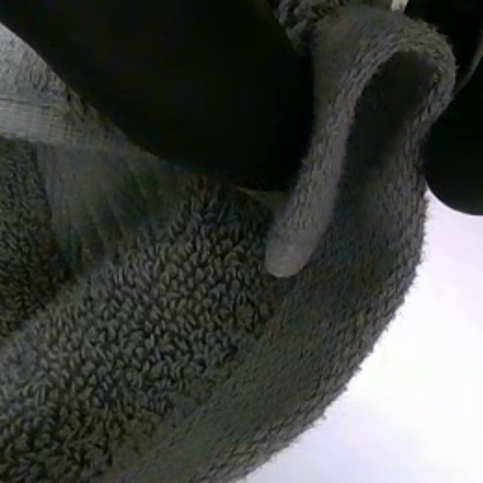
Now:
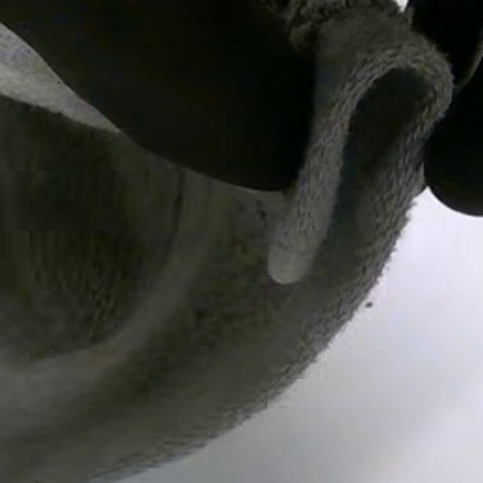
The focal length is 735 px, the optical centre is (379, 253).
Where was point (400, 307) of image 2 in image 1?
out of view
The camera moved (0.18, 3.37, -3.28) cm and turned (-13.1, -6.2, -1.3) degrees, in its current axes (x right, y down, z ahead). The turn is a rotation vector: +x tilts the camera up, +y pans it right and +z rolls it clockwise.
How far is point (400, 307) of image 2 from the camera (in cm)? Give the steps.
Match in image 1: out of view, so can't triangulate
Depth by eye ≈ 35.9 cm
